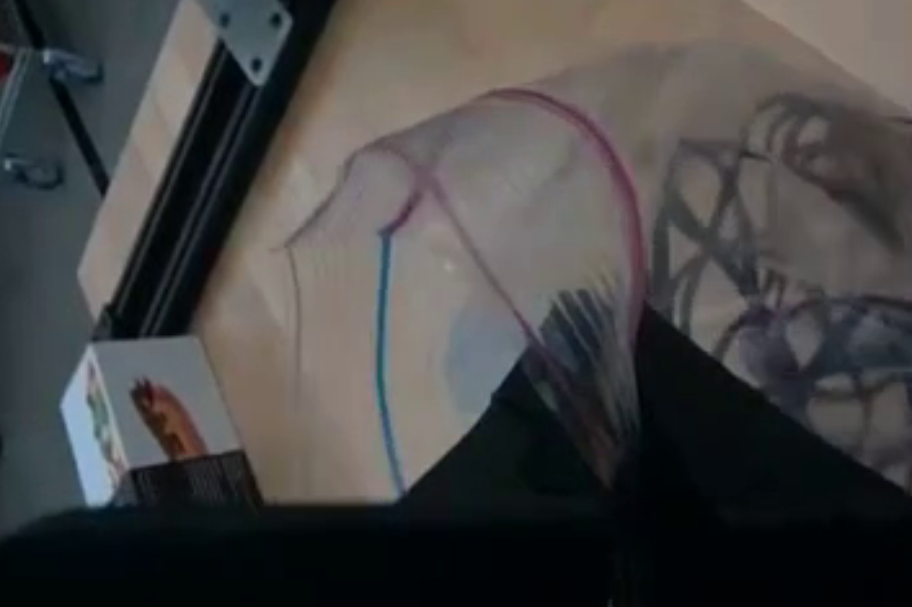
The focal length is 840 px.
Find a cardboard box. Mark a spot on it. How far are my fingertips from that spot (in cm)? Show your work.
Where the fingertips would meet: pixel (615, 329), depth ≈ 11.0 cm
Cardboard box: pixel (145, 417), depth ≈ 49.4 cm
Ahead = object depth - fingertip depth = 49.4 - 11.0 = 38.4 cm
Right of the fingertips ≈ -24.3 cm
Down from the fingertips ≈ 12.0 cm
Distance = √(ahead² + right² + down²) = √(38.4² + (-24.3)² + 12.0²) = 47.0 cm
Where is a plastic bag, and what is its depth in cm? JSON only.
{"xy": [678, 184], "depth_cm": 31.8}
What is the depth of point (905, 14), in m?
0.270
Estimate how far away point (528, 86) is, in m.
0.381
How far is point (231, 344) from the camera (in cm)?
53.7
